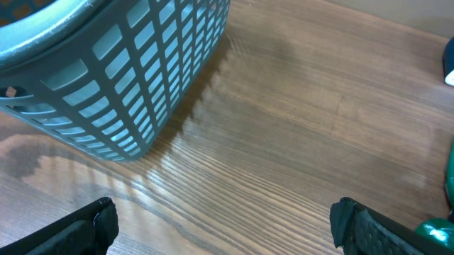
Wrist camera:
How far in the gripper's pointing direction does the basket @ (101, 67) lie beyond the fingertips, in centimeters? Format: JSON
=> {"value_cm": 9.7}
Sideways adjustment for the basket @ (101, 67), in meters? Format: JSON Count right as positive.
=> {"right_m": -0.091}
